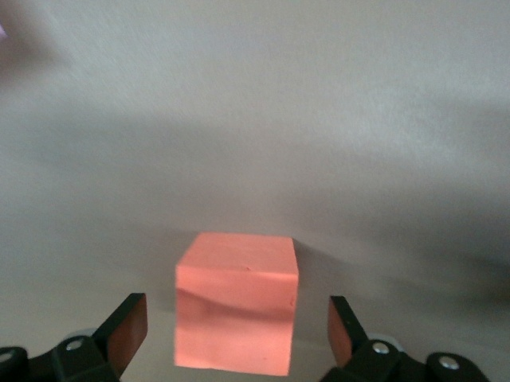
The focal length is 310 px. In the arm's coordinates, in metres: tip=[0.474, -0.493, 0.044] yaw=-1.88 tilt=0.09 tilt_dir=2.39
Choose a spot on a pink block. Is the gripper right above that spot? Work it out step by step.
Pink block: at (236, 280)
Where the gripper would land: (238, 311)
Gap right in the image ≈ 0.001 m
Gap up in the image ≈ 0.022 m
Image right, in the arm's axes = (cos(yaw), sin(yaw)) = (cos(-1.88), sin(-1.88)) = (-0.304, -0.953)
Image up, in the arm's axes = (-sin(yaw), cos(yaw)) = (0.953, -0.304)
Move = gap right × image right + gap up × image up = 0.001 × (-0.304, -0.953) + 0.022 × (0.953, -0.304) = (0.021, -0.008) m
Target = tip + move = (0.474, -0.493) + (0.021, -0.008) = (0.495, -0.501) m
Length of the move = √(0.021² + (-0.008)²) = 0.022 m
Lined up (within 0.02 m)? 0.022 ≥ 0.02, so no
